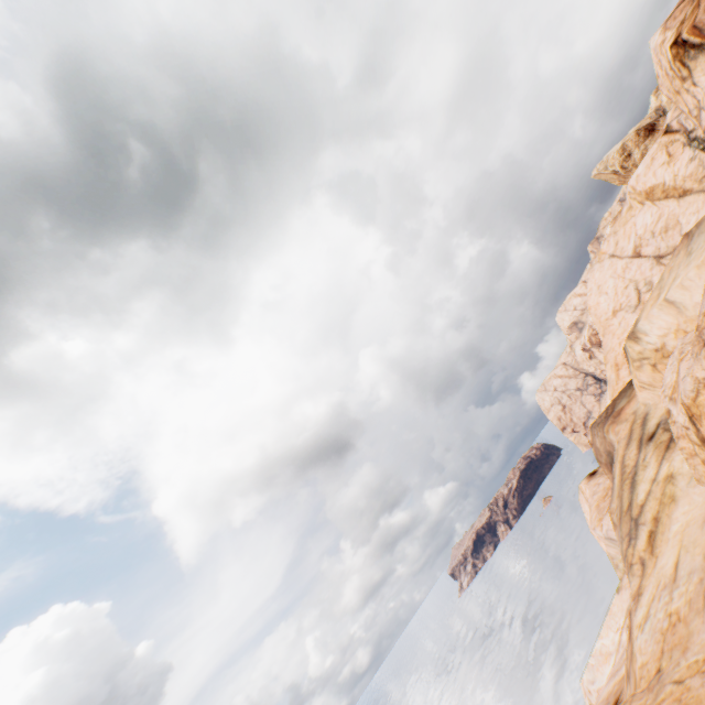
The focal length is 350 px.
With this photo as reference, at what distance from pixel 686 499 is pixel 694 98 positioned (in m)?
12.5

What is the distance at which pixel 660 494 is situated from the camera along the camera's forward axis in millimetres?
9266

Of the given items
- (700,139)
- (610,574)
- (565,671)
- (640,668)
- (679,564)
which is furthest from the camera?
(610,574)

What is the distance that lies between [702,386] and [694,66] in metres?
10.5

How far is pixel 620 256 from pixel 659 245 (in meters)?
2.93

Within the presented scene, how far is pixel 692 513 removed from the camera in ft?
25.7

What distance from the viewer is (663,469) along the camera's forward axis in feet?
31.3

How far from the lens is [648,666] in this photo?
6125 mm

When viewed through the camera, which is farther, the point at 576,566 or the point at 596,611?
the point at 576,566

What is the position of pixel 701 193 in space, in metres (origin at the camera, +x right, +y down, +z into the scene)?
(15.81, -7.22, 15.98)

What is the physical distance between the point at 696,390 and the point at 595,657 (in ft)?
55.6

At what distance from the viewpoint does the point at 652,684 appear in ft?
18.5

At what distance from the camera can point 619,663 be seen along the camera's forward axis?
10.9 m

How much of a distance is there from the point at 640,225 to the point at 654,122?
84491mm

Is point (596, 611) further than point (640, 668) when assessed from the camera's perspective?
Yes

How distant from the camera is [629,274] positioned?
21.0m

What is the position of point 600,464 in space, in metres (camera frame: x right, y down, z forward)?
(10.62, 4.78, 15.07)

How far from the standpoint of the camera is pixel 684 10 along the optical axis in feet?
34.9

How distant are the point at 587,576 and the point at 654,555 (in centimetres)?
8527

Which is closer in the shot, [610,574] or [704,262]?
[704,262]

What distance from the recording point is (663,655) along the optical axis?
19.2ft

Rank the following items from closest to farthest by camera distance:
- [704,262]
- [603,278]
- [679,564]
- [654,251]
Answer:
[679,564] < [704,262] < [654,251] < [603,278]

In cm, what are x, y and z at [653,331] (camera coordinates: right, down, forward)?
(829, -59, 970)
